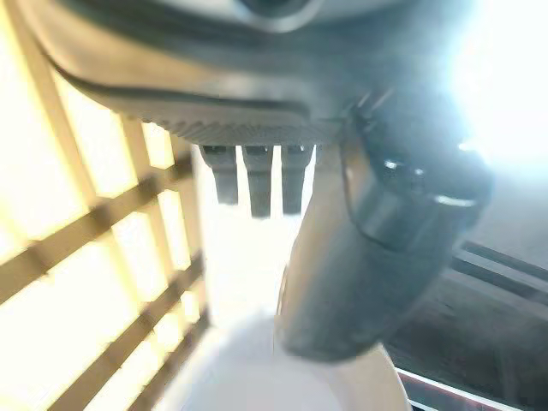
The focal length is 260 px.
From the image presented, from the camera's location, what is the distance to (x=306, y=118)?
61 millimetres

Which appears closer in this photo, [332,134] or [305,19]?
[305,19]

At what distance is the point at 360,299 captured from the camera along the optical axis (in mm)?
69

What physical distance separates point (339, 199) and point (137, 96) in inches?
2.02

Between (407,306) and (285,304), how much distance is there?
0.04 metres

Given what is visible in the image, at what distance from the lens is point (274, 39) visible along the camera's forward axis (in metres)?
0.05

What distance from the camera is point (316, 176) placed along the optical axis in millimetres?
68

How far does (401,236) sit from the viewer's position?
0.05 metres

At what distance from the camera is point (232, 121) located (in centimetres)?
6.7

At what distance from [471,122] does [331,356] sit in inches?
2.99

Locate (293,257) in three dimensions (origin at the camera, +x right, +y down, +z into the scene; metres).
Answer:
(0.002, 0.012, 0.080)

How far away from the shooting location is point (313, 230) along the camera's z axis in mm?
70

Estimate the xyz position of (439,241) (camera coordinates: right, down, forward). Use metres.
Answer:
(0.031, 0.005, 0.054)

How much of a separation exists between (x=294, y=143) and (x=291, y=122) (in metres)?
0.01

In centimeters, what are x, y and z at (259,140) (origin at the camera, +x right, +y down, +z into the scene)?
(-0.8, -2.2, 7.6)

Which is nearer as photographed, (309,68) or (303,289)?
(309,68)

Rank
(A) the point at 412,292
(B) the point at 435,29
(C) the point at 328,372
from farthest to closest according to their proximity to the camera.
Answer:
1. (C) the point at 328,372
2. (A) the point at 412,292
3. (B) the point at 435,29

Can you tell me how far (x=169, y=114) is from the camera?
0.07 m

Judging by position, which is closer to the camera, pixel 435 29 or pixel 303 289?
pixel 435 29

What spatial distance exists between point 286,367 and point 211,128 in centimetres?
19.1

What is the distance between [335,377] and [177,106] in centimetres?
21.0

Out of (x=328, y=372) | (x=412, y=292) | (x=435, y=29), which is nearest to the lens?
(x=435, y=29)

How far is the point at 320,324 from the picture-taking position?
0.08m
